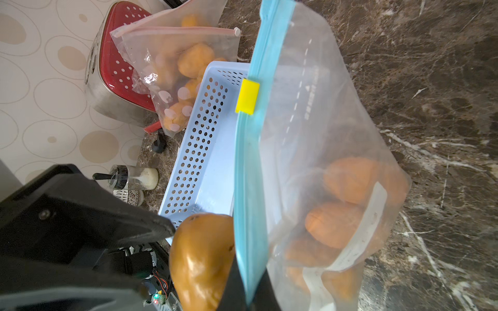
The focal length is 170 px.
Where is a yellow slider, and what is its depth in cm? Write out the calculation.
Position in the image: (247, 96)
Endpoints: (244, 112), (251, 80)
Size in pixels = sqrt((251 - 244)^2 + (112 - 80)^2) = 33 px
Real size: about 1.5 cm
Depth = focal length * real size / size in pixels = 170 * 1.5 / 33 = 7.7 cm
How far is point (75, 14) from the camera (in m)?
0.48
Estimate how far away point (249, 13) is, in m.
0.42
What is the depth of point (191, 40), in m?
0.34
